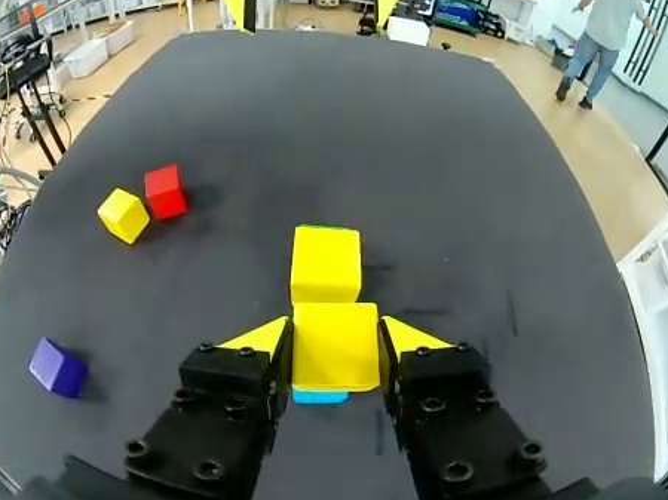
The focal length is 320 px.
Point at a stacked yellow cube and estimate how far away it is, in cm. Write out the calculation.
Pixel: (328, 264)
Edge pixels: (291, 265), (361, 265)
Apparent size = 361 − 291 = 70 px
Physical size ≈ 3.0 cm
Depth = focal length × physical size ÷ apparent size = 320 × 3.0 ÷ 70 = 13.7 cm
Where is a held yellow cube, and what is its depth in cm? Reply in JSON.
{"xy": [334, 343], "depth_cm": 9.9}
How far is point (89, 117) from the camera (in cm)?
147.6
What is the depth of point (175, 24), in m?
2.542
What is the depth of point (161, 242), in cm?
22.6
